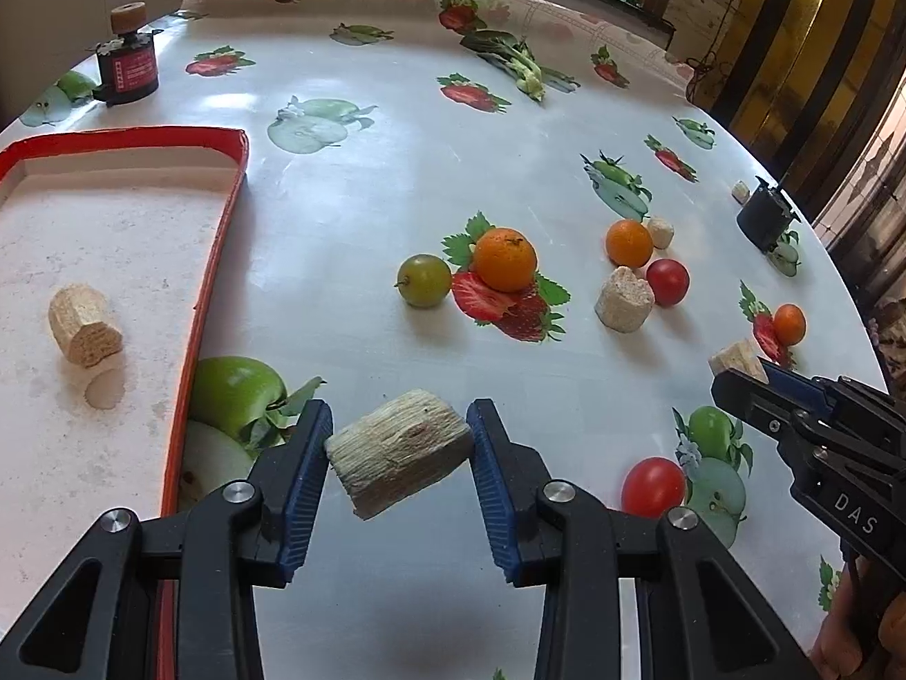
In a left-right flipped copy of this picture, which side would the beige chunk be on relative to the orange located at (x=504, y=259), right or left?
Right
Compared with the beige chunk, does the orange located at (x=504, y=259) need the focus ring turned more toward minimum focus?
No
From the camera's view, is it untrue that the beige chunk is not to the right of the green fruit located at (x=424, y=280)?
No
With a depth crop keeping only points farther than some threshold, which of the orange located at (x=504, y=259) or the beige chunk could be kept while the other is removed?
The orange
